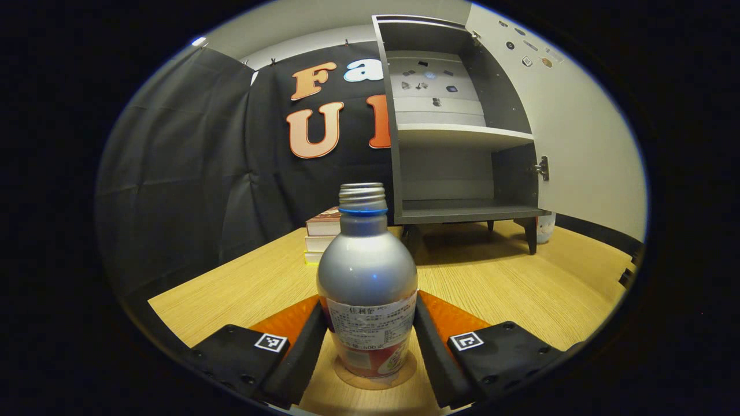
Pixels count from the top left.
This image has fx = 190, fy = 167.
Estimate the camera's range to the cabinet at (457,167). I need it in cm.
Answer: 55.9 cm
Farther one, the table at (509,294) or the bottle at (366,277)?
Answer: the table
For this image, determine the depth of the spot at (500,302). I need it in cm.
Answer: 20.2 cm
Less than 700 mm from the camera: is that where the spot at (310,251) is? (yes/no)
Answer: yes
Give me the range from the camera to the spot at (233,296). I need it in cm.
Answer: 24.2 cm
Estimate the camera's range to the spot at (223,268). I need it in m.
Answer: 0.352 m
